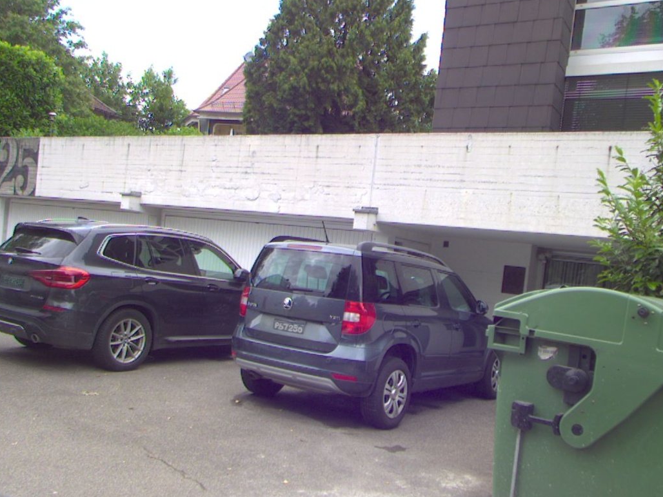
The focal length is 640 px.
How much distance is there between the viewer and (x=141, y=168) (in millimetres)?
12852

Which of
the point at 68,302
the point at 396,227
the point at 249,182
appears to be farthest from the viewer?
the point at 249,182

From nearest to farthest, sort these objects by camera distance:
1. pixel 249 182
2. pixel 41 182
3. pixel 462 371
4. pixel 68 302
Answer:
pixel 68 302
pixel 462 371
pixel 249 182
pixel 41 182

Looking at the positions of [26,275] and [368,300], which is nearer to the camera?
[368,300]

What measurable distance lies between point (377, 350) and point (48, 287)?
359 centimetres

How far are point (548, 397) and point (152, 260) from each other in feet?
18.5

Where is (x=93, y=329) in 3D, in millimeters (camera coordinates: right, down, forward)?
(-2556, 842, 6852)

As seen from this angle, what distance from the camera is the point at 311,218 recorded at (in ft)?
36.2

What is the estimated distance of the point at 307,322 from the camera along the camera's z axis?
5.81 m

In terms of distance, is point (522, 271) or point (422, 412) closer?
point (422, 412)

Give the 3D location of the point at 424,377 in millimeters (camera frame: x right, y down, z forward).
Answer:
(942, 1267, 6384)

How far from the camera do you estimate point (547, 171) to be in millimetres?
8612

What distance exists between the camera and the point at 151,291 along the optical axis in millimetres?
7464

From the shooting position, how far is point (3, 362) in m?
7.07

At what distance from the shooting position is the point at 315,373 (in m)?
5.58

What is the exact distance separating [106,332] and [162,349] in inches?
35.7

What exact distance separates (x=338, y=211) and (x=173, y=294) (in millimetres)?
3426

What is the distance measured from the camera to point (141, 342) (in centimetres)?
747

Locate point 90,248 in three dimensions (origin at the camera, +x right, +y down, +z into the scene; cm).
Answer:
(-264, 1, 704)

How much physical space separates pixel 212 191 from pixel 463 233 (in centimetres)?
469

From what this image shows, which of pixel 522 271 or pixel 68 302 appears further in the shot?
pixel 522 271

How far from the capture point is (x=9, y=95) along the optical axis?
52.3 ft

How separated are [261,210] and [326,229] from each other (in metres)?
1.17
